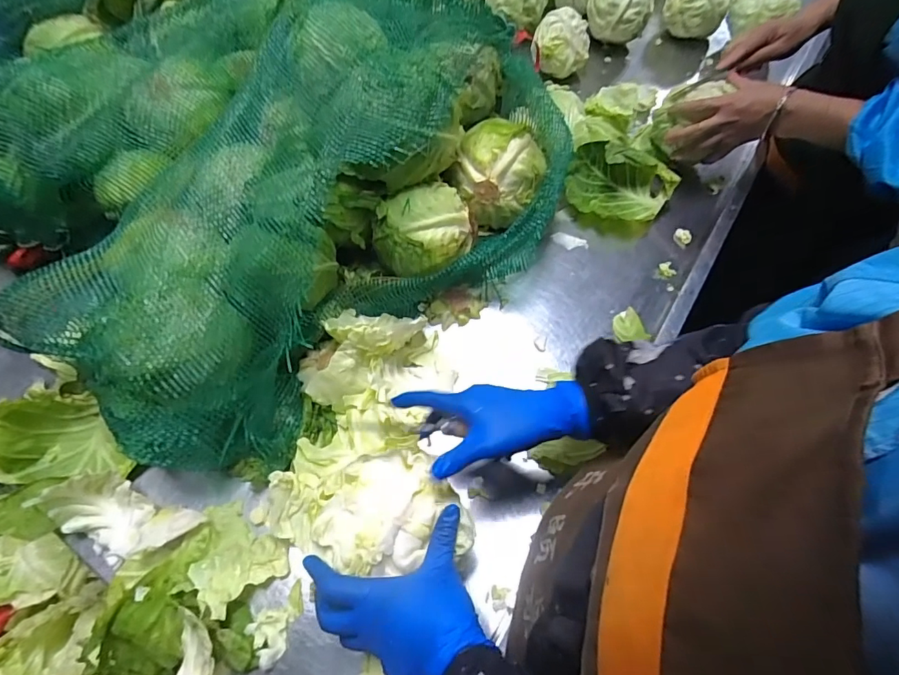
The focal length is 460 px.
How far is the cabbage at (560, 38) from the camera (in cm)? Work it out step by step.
Endpoints: (561, 7), (561, 79)
Physical span ≈ 13.1 cm
Apparent span = 79 - 7 = 72 px
Distance from the camera = focal length · physical span / apparent span = 460 · 13.1 / 72 = 83.7 cm
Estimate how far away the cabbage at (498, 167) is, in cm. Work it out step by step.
Endpoints: (496, 117), (496, 230)
Physical span ≈ 14.9 cm
Apparent span = 230 - 117 = 113 px
Distance from the camera = focal length · physical span / apparent span = 460 · 14.9 / 113 = 60.7 cm
